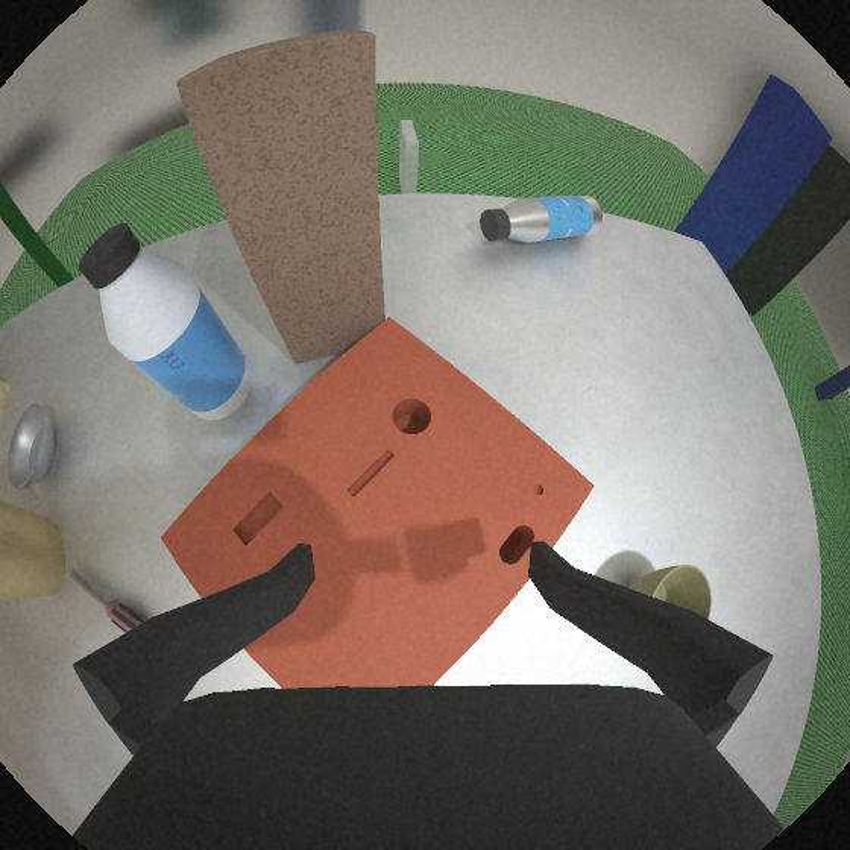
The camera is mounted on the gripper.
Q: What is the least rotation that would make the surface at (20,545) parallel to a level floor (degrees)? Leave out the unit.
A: 87
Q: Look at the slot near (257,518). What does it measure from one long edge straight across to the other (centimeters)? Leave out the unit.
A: 1.1
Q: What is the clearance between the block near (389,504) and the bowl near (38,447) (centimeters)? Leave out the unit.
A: 18.5
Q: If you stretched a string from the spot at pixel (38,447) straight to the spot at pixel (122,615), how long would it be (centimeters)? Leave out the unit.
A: 21.0
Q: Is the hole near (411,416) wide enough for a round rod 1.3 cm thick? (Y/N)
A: Y.
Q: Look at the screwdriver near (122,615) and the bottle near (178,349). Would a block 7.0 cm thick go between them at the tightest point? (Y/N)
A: Y.
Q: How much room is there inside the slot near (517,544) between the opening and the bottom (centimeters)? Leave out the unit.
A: 2.1
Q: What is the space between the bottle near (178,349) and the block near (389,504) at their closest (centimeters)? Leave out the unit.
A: 4.5
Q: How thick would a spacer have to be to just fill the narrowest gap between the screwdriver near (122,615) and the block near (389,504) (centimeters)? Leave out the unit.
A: 6.9
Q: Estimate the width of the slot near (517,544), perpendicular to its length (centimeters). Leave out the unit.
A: 1.2
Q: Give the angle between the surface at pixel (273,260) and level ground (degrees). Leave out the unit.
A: 90
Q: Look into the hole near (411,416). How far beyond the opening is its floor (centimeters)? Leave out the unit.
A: 2.3
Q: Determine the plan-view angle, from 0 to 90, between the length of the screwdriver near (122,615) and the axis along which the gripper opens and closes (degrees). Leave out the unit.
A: 14
